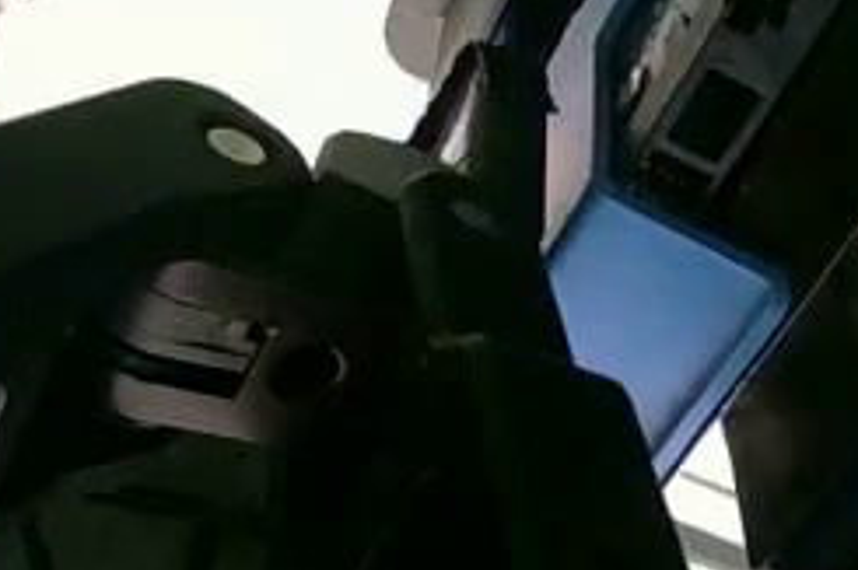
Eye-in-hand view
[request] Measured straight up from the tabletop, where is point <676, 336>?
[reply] about 0.163 m
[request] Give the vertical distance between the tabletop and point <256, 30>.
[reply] about 0.000 m
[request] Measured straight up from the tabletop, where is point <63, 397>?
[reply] about 0.190 m
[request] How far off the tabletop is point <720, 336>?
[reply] about 0.163 m
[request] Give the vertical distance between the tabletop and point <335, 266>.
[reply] about 0.178 m
